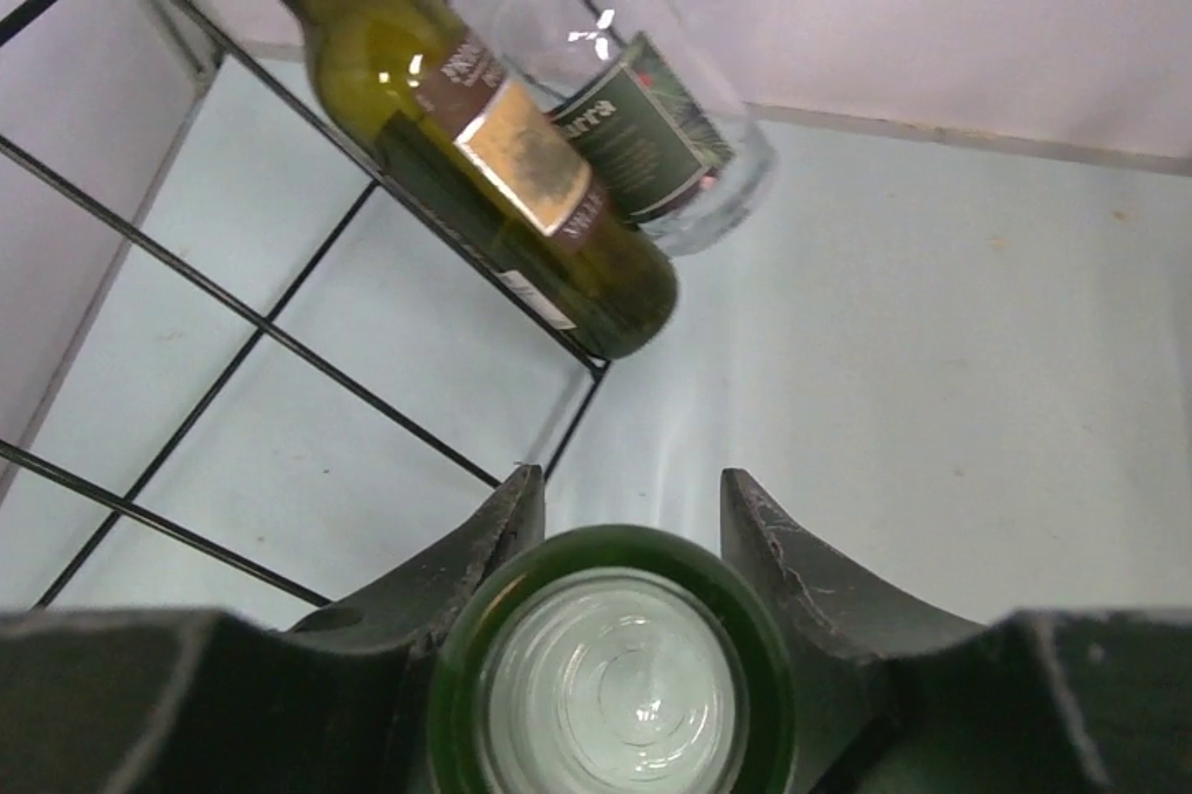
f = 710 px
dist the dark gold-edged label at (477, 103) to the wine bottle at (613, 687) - 27.9 centimeters.
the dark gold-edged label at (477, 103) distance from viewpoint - 30.1 centimeters.
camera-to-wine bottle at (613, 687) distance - 8.2 centimeters.
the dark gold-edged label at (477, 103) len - 9.4 centimeters.
